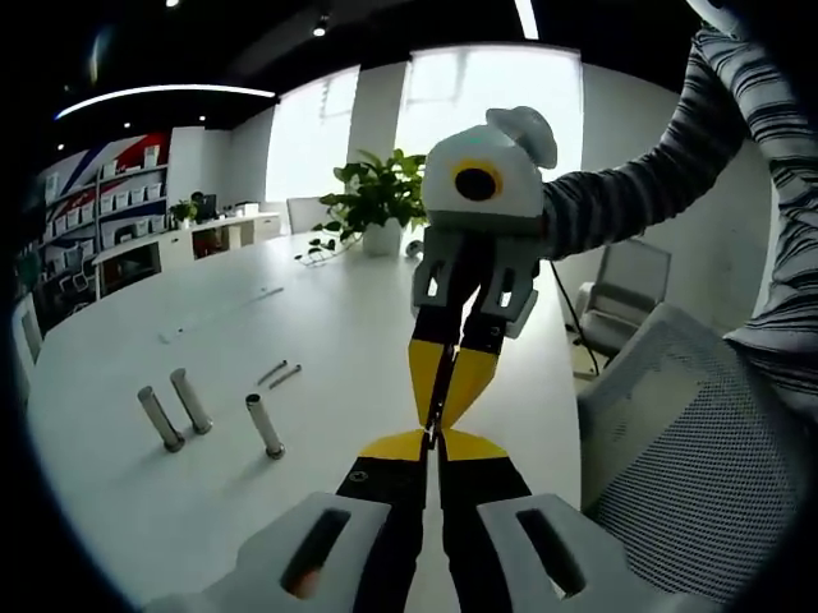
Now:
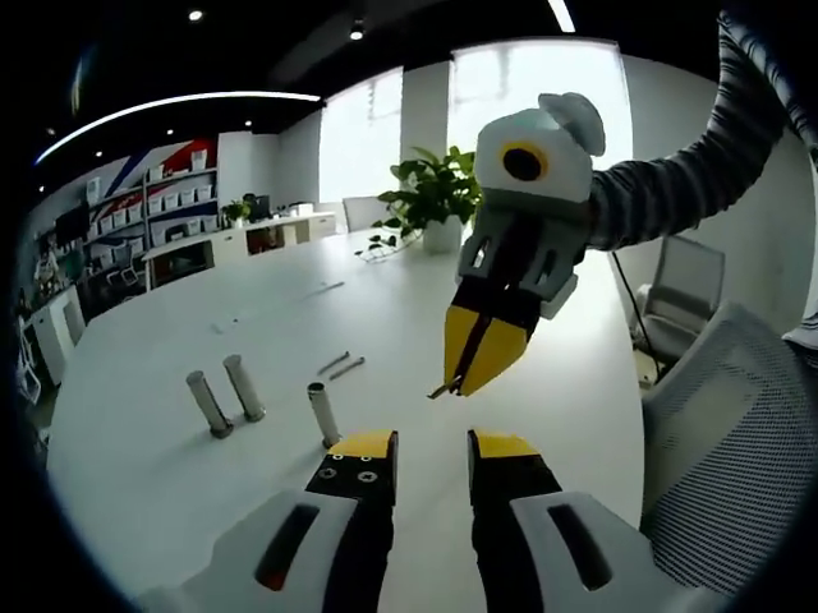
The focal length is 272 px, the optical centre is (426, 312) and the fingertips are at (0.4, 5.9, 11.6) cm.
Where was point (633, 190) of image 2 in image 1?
[579, 201]
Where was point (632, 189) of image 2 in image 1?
[578, 200]
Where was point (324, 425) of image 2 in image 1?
[265, 435]
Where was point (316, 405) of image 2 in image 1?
[255, 416]
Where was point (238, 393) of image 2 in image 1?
[185, 407]
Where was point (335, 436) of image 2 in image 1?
[277, 445]
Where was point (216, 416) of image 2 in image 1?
[168, 431]
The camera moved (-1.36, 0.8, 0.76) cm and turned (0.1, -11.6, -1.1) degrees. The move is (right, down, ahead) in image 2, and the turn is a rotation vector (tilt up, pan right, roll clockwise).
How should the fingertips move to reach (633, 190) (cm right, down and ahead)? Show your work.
In image 1: (579, 201)
Lens distortion: too large to triangulate
Depth by eye ≈ 18.0 cm
Right of the camera ≈ 19.4 cm
Down from the camera ≈ -11.4 cm
From the fingertips = (right, down, depth) - fingertips = (19.4, -11.4, 18.0) - (0.4, 5.9, 11.6) = (19.0, -17.3, 6.4) cm
Would closing now pinch that exact spot? no
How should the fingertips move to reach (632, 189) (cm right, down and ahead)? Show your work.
In image 1: (578, 200)
Lens distortion: too large to triangulate
Depth by eye ≈ 18.0 cm
Right of the camera ≈ 19.2 cm
Down from the camera ≈ -11.5 cm
From the fingertips = (right, down, depth) - fingertips = (19.2, -11.5, 18.0) - (0.4, 5.9, 11.6) = (18.8, -17.4, 6.4) cm
Would closing now pinch that exact spot? no
